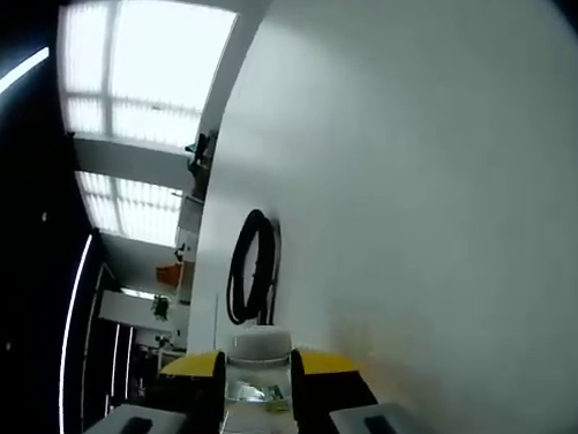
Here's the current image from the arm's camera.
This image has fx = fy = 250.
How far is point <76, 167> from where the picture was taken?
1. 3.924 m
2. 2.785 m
2
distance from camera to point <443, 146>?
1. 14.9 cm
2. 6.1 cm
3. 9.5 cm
3
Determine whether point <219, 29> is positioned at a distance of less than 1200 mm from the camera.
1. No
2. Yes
1
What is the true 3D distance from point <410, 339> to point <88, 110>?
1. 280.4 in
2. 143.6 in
2
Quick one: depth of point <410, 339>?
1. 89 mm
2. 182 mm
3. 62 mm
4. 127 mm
1
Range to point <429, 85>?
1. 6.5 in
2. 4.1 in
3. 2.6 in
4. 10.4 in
2
